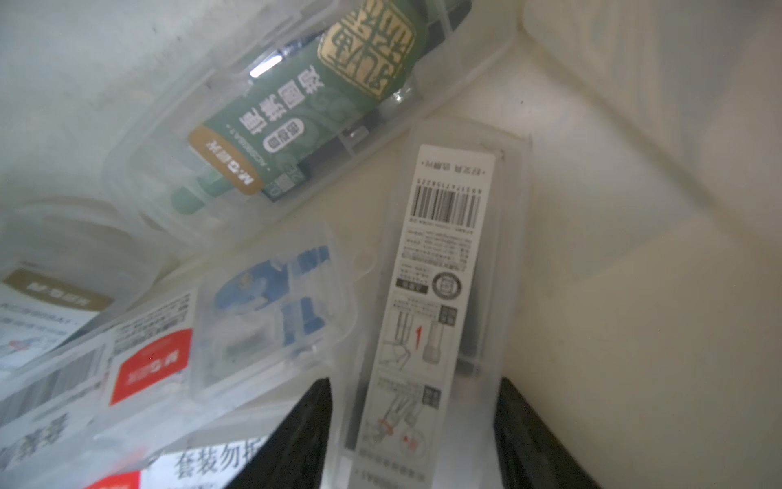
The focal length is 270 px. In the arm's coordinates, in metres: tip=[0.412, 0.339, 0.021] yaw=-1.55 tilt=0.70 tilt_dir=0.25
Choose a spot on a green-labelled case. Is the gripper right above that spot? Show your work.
Green-labelled case: at (304, 110)
Going straight down, the gripper lands at: (406, 391)
Error right in the picture ~ -0.033 m
Error up in the picture ~ 0.093 m
Picture right, in the arm's axes = (cos(yaw), sin(yaw)) = (cos(-1.55), sin(-1.55)) = (0.021, -1.000)
Picture up, in the arm's axes = (-sin(yaw), cos(yaw)) = (1.000, 0.021)
Move = error right * picture right + error up * picture up = -0.033 * (0.021, -1.000) + 0.093 * (1.000, 0.021) = (0.092, 0.035) m
Goal = tip + move = (0.412, 0.339) + (0.092, 0.035) = (0.504, 0.374) m
Distance to move = sqrt(0.092**2 + 0.035**2) = 0.098 m
Lined up (within 0.02 m)? 0.098 >= 0.02, so no
